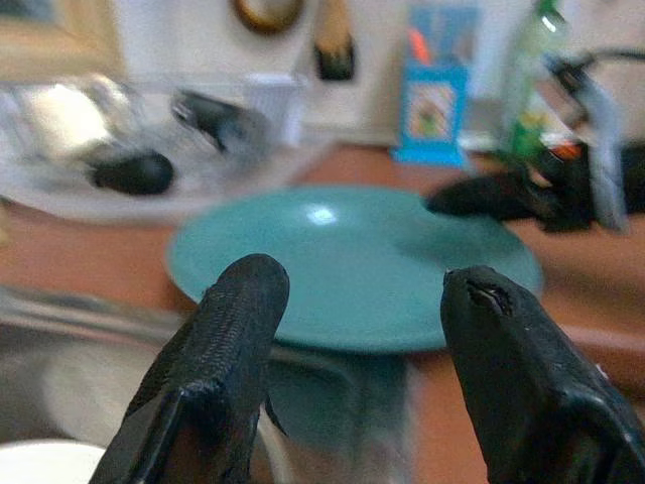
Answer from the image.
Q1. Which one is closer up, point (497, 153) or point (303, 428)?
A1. That would be point (303, 428).

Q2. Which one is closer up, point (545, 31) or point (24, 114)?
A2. That would be point (24, 114).

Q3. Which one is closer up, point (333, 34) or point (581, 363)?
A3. That would be point (581, 363).

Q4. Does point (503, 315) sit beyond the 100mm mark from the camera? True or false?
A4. false

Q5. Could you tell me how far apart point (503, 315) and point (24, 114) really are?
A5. My estimate is 516mm.

